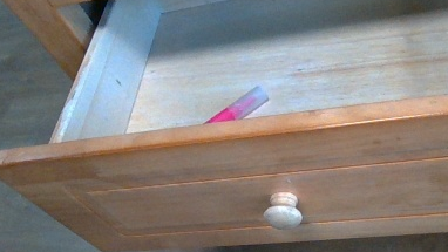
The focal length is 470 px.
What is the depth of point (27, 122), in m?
0.980
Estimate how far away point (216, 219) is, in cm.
34.5
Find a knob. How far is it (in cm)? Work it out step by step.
Location: (283, 215)
Edges: (283, 192), (283, 229)
Span in pixels = 229 - 192 = 37 px
True span ≈ 2.4 cm
Distance from the camera = focal length · true span / span in pixels = 470 · 2.4 / 37 = 30.5 cm
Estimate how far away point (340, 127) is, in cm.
24.9
